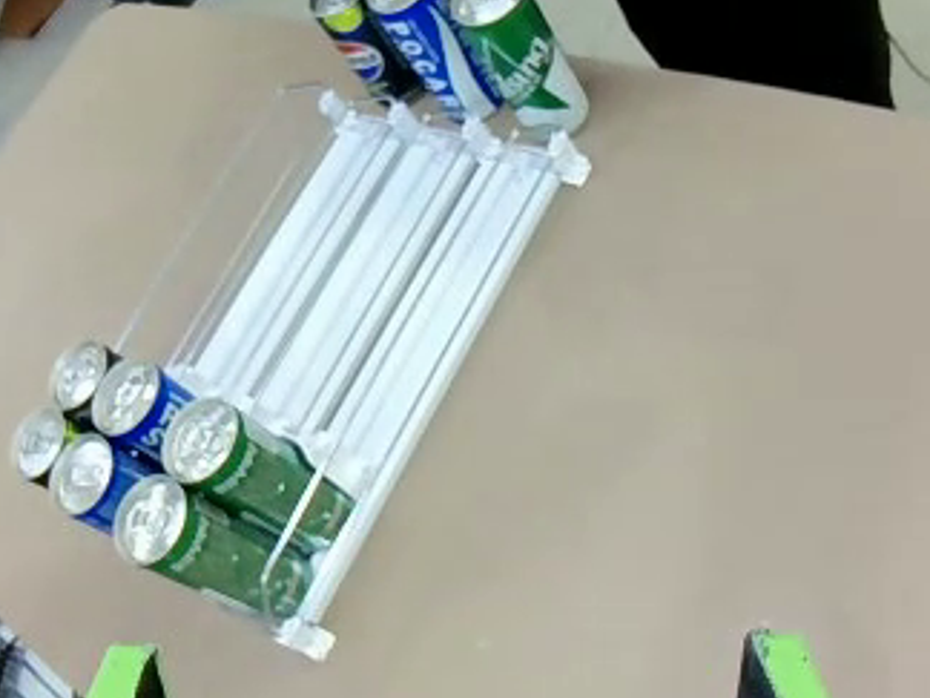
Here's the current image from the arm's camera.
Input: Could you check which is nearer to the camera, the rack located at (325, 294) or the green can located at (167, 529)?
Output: The green can.
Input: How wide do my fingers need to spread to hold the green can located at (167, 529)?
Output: ~4.5 centimetres.
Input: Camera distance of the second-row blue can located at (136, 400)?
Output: ~60.0 centimetres.
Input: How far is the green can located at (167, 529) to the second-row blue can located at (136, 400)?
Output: ~9.3 centimetres.
